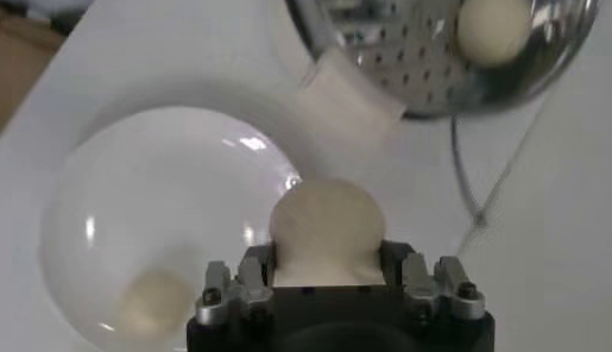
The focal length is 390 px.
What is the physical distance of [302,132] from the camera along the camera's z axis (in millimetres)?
523

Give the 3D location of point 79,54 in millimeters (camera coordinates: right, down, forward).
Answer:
(-257, -138, 445)

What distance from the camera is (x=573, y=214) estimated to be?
615mm

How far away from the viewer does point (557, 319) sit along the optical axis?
63.0cm

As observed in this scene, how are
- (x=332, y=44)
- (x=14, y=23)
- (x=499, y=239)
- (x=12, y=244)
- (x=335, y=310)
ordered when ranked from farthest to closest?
1. (x=14, y=23)
2. (x=499, y=239)
3. (x=12, y=244)
4. (x=332, y=44)
5. (x=335, y=310)

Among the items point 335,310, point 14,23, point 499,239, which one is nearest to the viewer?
point 335,310

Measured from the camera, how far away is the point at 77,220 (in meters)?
0.461

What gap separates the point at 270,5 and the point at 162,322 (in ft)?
1.377

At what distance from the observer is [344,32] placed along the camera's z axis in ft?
1.214

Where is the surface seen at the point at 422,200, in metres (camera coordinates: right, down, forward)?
(0.175, 0.036, 0.582)

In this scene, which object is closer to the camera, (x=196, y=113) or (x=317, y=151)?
(x=196, y=113)

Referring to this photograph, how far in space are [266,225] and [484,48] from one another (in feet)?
1.083

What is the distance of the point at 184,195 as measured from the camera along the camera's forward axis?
49.2cm

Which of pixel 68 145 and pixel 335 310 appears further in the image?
pixel 68 145

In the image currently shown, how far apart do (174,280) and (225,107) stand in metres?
0.227

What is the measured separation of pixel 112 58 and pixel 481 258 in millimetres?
582

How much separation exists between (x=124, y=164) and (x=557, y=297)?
26.84 inches

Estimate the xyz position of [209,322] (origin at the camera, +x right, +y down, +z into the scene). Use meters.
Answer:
(-0.036, 0.055, 0.148)

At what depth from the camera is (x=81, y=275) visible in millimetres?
469

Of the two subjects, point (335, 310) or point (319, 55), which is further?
point (319, 55)

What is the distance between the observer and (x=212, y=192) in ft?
1.639

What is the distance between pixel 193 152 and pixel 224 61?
0.120m

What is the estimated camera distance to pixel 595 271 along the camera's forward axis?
638mm
